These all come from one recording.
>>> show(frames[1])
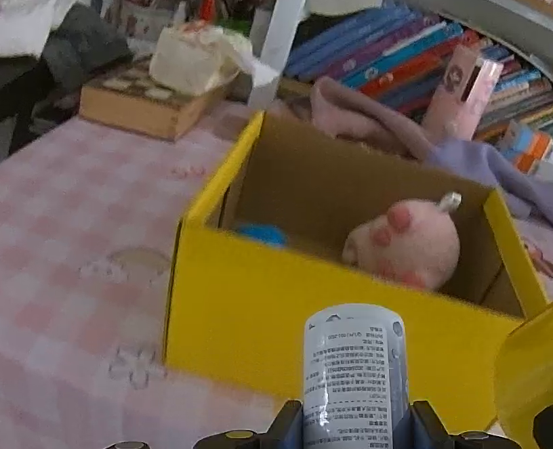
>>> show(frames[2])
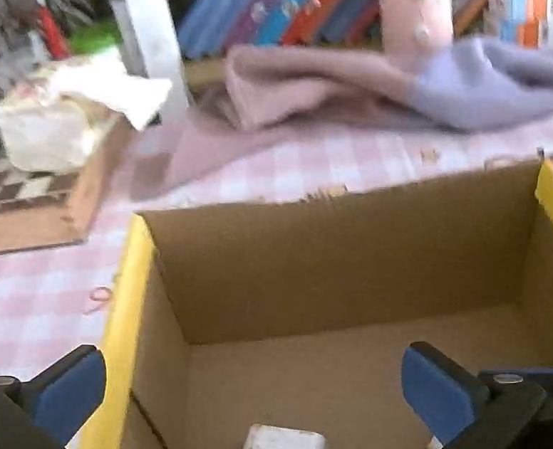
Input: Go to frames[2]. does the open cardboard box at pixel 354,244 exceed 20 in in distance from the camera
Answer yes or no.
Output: No
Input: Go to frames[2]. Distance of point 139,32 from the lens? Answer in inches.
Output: About 21.7 in.
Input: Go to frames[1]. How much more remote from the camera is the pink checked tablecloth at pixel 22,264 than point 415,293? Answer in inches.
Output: By about 4.2 in.
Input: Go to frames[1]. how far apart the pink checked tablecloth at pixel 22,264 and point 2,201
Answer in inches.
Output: That's roughly 4.0 in.
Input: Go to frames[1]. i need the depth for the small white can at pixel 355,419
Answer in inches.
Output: 4.9 in or so.
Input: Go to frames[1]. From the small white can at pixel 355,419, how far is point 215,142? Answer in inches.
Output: They're about 21.9 in apart.
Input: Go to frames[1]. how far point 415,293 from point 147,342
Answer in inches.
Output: Estimated: 7.5 in.
